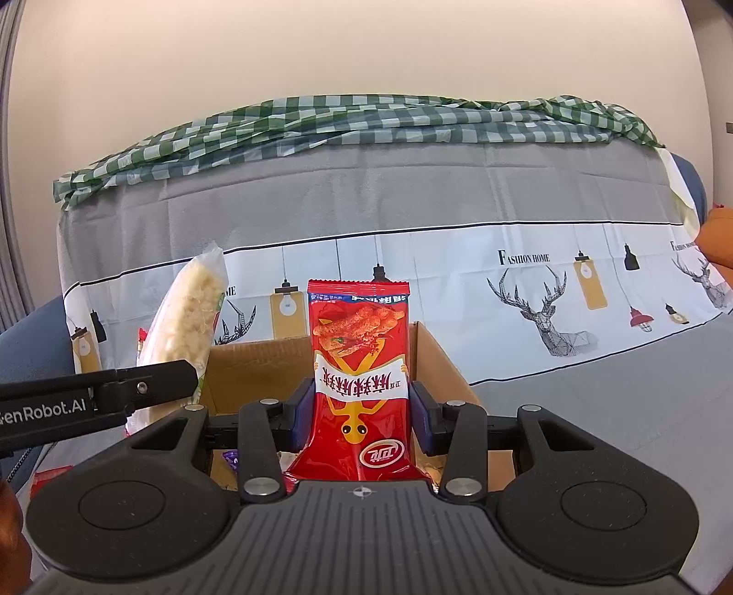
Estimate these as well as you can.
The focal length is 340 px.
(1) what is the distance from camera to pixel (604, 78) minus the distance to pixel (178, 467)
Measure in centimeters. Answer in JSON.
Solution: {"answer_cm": 66.7}
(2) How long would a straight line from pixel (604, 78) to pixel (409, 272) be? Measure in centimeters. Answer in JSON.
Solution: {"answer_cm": 99.7}
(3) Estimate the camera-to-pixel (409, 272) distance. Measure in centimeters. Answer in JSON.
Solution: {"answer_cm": 61.2}
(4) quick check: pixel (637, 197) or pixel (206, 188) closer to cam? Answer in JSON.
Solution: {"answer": "pixel (206, 188)"}
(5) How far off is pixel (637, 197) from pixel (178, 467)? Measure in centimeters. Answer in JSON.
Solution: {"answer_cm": 104.1}
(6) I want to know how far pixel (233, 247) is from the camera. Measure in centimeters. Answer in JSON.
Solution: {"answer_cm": 58.9}
